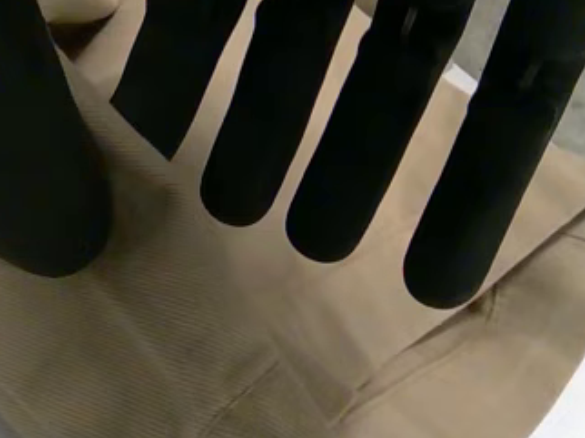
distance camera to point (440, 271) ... 13.3 cm
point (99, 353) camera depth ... 11.9 cm
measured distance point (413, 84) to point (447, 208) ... 2.4 cm
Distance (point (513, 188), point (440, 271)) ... 1.9 cm
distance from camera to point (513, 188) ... 13.2 cm
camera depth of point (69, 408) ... 11.9 cm
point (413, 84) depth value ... 13.9 cm
